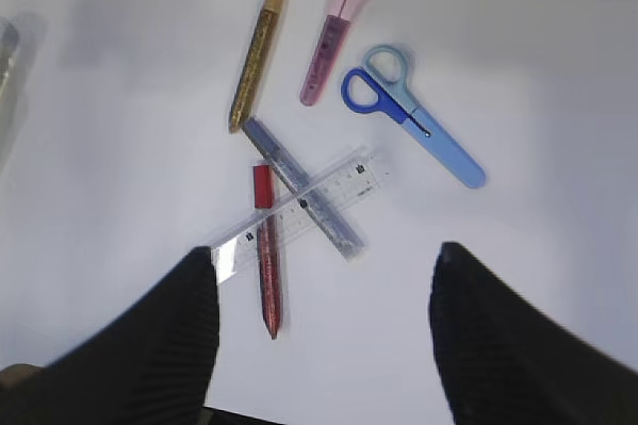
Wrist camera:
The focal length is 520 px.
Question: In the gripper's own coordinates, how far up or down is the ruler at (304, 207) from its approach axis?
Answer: Go 4.9 inches down.

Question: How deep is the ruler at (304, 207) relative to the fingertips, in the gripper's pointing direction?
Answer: 9.1 inches ahead.

